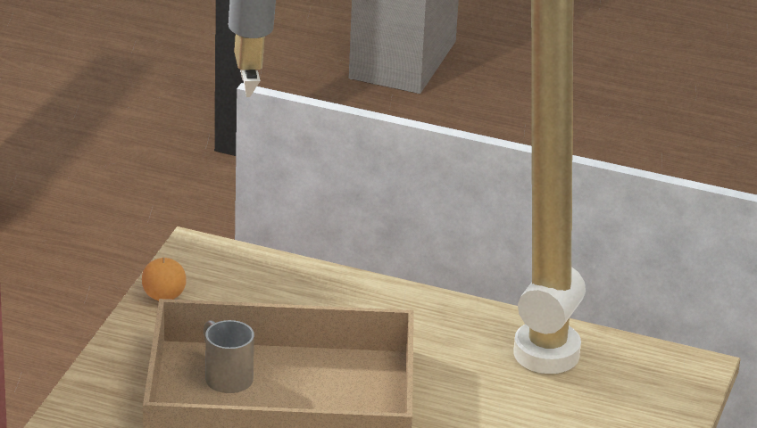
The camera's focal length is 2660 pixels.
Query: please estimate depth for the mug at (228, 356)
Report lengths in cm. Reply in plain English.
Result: The depth of the mug at (228, 356) is 386 cm.
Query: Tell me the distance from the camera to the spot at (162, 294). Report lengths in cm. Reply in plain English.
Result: As far as I can tell, the spot at (162, 294) is 406 cm from the camera.
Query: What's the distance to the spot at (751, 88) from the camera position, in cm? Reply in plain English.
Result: The distance between the camera and the spot at (751, 88) comes out to 651 cm.
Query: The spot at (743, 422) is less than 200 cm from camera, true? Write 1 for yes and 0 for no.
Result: 0
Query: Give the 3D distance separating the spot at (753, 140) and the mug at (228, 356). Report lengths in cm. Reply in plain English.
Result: The mug at (228, 356) lies at a distance from the spot at (753, 140) of about 271 cm.
